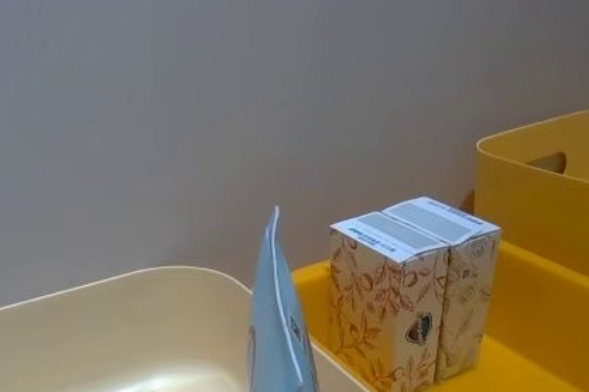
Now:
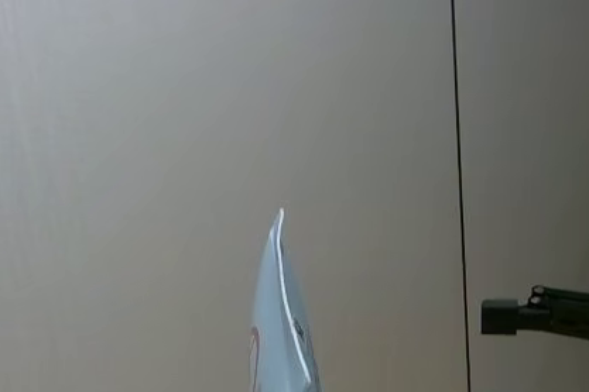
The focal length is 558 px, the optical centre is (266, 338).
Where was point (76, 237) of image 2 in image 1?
out of view
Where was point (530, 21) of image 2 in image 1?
out of view
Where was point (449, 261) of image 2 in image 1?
out of view
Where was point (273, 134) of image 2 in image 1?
out of view
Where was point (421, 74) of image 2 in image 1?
out of view
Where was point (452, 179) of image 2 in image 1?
out of view
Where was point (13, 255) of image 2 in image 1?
out of view
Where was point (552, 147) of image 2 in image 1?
out of view
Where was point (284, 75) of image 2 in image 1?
out of view
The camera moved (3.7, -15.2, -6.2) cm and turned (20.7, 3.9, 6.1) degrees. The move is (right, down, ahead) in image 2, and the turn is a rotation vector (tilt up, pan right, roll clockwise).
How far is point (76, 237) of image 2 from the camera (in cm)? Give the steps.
Same point in image 1: out of view, so can't triangulate
Depth ≈ 35.2 cm
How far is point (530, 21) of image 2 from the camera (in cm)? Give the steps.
Same point in image 1: out of view, so can't triangulate
Depth ≈ 56.3 cm
